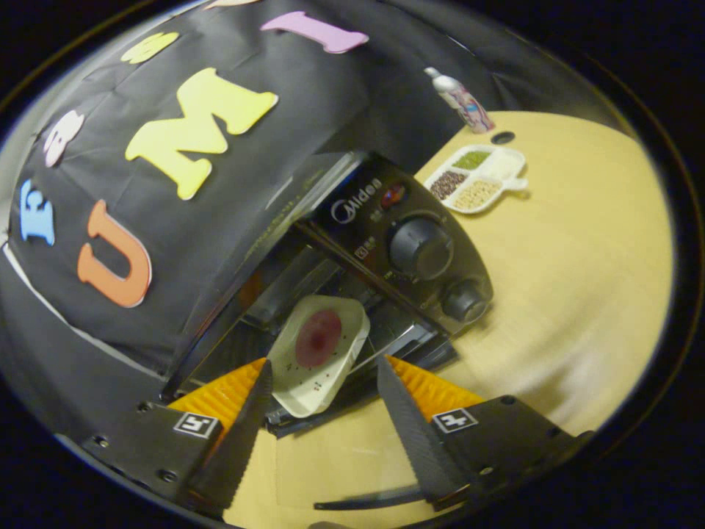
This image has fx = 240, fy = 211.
1. Camera-to-spot at (505, 249) range? In metres, please. Just the number.
0.230
2. Camera-to-spot at (431, 383) range? In metres, please. Just the number.
0.104
3. At what distance from the camera does the spot at (425, 397) appear? In metres, please. Just the number.
0.091
4. Which one is deeper in the image, the spot at (193, 174) or the spot at (228, 247)?
spot at (228, 247)
5. How much distance lies between the spot at (228, 247) and the spot at (142, 206), point to point? In metres, please. Just the number.
0.277
6. I'm checking: the spot at (416, 110) further than 1 m from the camera? Yes or no?
No
